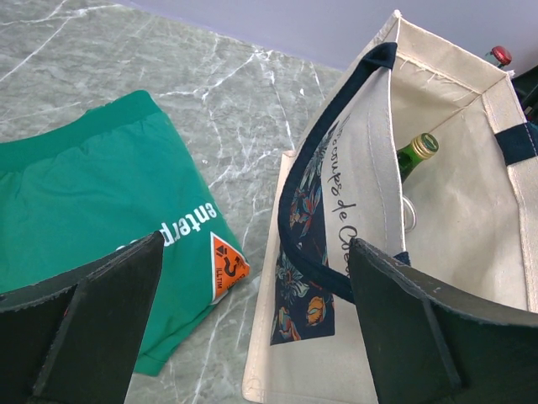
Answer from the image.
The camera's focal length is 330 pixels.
How far should you strafe to line up with the red cap?
[A] left by 29 centimeters
[B] right by 29 centimeters
[B]
Please say if the green bottle is on the left or right of the tool.
[A] right
[B] left
[A]
how far do I still have to push forward to be even with the canvas bag at 472,194
[A] 9 centimeters
[B] 15 centimeters
[B]
Do I correct left or right to get aligned with the canvas bag at 472,194?
[A] right
[B] left
[A]
